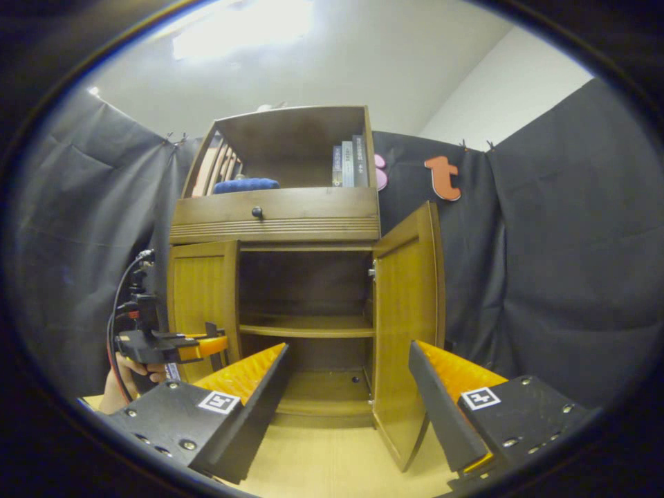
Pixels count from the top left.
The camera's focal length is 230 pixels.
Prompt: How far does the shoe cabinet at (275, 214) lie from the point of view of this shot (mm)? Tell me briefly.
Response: 506 mm or so.

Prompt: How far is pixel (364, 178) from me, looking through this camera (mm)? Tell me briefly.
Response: Roughly 640 mm.

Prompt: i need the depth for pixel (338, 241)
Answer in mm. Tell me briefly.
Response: That's 495 mm.

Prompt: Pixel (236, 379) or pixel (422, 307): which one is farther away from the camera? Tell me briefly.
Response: Pixel (422, 307) sits farther back.

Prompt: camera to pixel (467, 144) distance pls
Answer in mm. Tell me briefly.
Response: Around 1211 mm.

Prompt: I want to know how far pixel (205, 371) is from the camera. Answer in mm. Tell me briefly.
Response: About 371 mm.

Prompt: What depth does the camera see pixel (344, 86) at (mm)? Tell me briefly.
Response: Its depth is about 1831 mm.

